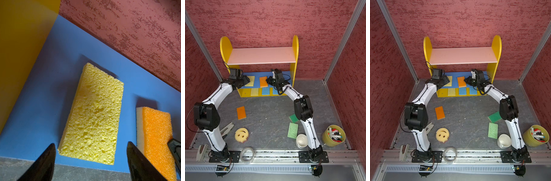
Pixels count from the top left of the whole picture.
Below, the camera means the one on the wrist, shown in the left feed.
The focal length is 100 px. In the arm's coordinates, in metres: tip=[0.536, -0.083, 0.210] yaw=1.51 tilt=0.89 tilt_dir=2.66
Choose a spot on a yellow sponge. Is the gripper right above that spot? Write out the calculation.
Yellow sponge: pixel (93, 113)
Where the gripper would land: (79, 142)
Gap right in the image ≈ 0.020 m
Gap up in the image ≈ 0.033 m
Image right, in the arm's axes = (cos(yaw), sin(yaw)) = (cos(1.51), sin(1.51)) = (0.061, 0.998)
Image up, in the arm's axes = (-sin(yaw), cos(yaw)) = (-0.998, 0.061)
Move = gap right × image right + gap up × image up = 0.020 × (0.061, 0.998) + 0.033 × (-0.998, 0.061) = (-0.032, 0.022) m
Target = tip + move = (0.536, -0.083) + (-0.032, 0.022) = (0.504, -0.061) m
Length of the move = √((-0.032)² + 0.022²) = 0.039 m
Lined up (within 0.02 m)? 0.039 ≥ 0.02, so no
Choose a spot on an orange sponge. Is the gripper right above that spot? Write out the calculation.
Orange sponge: pixel (156, 134)
Where the gripper would land: (79, 142)
Gap right in the image ≈ 0.143 m
Gap up in the image ≈ 0.004 m
Image right, in the arm's axes = (cos(yaw), sin(yaw)) = (cos(1.51), sin(1.51)) = (0.061, 0.998)
Image up, in the arm's axes = (-sin(yaw), cos(yaw)) = (-0.998, 0.061)
Move = gap right × image right + gap up × image up = 0.143 × (0.061, 0.998) + 0.004 × (-0.998, 0.061) = (0.005, 0.143) m
Target = tip + move = (0.536, -0.083) + (0.005, 0.143) = (0.541, 0.060) m
Length of the move = √(0.005² + 0.143²) = 0.143 m
Lined up (within 0.02 m)? 0.143 ≥ 0.02, so no
